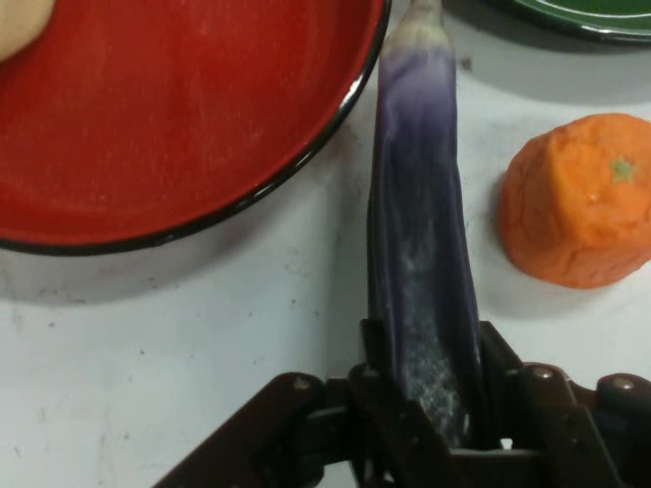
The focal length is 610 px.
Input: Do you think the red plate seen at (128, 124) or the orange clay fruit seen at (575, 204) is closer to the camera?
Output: the orange clay fruit
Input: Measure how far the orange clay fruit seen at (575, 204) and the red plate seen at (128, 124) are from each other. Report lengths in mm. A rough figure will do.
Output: 194 millimetres
